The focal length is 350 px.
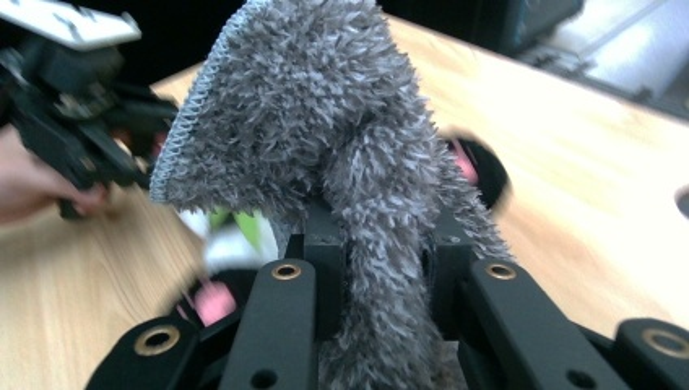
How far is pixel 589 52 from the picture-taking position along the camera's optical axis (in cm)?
149.1

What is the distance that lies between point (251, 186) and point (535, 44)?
1.838 meters

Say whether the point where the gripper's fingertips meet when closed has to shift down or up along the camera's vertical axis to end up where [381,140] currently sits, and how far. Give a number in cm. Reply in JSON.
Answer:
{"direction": "up", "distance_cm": 2.2}

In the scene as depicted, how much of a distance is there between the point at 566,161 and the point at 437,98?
0.468ft

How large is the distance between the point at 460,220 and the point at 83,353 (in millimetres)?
280

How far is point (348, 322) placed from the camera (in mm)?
79

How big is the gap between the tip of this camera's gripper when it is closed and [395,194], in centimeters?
2.9

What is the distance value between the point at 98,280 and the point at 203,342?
0.287m

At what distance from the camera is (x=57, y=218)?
342mm

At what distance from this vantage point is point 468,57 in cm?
42.8

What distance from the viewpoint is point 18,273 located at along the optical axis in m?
0.302

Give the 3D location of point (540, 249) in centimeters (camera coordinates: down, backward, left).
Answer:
(3.8, -24.9, -14.0)

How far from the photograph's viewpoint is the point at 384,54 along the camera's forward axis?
0.299ft

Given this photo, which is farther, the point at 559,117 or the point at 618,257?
the point at 559,117

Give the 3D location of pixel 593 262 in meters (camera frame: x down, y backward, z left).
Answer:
(0.045, -0.237, -0.170)

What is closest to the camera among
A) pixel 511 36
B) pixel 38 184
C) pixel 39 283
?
pixel 38 184

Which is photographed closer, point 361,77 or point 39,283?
point 361,77

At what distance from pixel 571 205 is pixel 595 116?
0.120 metres

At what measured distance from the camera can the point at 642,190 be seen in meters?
0.270

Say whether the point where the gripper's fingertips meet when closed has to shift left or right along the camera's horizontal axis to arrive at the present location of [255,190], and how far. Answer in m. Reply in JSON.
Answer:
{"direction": "left", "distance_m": 0.034}

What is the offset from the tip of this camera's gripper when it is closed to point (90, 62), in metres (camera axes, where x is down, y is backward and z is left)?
(-0.093, -0.111, 0.170)

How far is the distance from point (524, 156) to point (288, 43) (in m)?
0.281

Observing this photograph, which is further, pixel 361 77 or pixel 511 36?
pixel 511 36

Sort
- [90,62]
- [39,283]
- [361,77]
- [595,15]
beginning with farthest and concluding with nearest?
[595,15] > [39,283] > [90,62] > [361,77]

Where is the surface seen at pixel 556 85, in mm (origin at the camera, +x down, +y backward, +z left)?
(-117, -370, -226)

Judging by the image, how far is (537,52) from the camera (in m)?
1.538

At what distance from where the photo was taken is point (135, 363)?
5.3 centimetres
